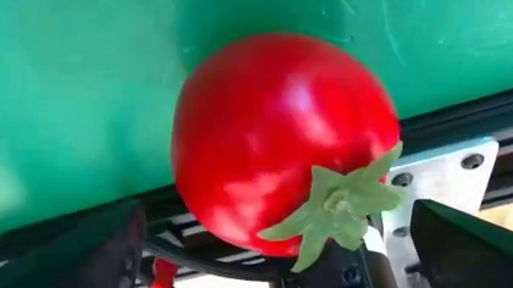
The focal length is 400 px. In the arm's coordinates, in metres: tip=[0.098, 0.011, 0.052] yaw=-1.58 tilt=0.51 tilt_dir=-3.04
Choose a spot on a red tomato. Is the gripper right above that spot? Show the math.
Red tomato: at (282, 145)
Where the gripper would land: (267, 67)
Gap right in the image ~ -0.001 m
Gap up in the image ~ 0.020 m, after correcting for the viewing angle (in raw pixels, the point is below the landing spot)
Image right, in the arm's axes = (cos(yaw), sin(yaw)) = (cos(-1.58), sin(-1.58)) = (-0.009, -1.000)
Image up, in the arm's axes = (-sin(yaw), cos(yaw)) = (1.000, -0.009)
Move = gap right * image right + gap up * image up = -0.001 * (-0.009, -1.000) + 0.020 * (1.000, -0.009) = (0.020, 0.001) m
Goal = tip + move = (0.098, 0.011) + (0.020, 0.001) = (0.118, 0.012) m
Distance to move = sqrt(0.020**2 + 0.001**2) = 0.02002 m
Lined up (within 0.02 m)? 0.02002 >= 0.02, so no
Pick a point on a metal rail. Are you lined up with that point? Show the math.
Metal rail: at (497, 137)
Where the gripper would land: (267, 67)
Gap right in the image ~ 0.108 m
Gap up in the image ~ -0.039 m
Image right, in the arm's axes = (cos(yaw), sin(yaw)) = (cos(-1.58), sin(-1.58)) = (-0.009, -1.000)
Image up, in the arm's axes = (-sin(yaw), cos(yaw)) = (1.000, -0.009)
Move = gap right * image right + gap up * image up = 0.108 * (-0.009, -1.000) + (-0.039) * (1.000, -0.009) = (-0.040, -0.108) m
Goal = tip + move = (0.098, 0.011) + (-0.040, -0.108) = (0.058, -0.097) m
Distance to move = sqrt((-0.040)**2 + (-0.108)**2) = 0.115 m
Lined up (within 0.02 m)? 0.115 >= 0.02, so no
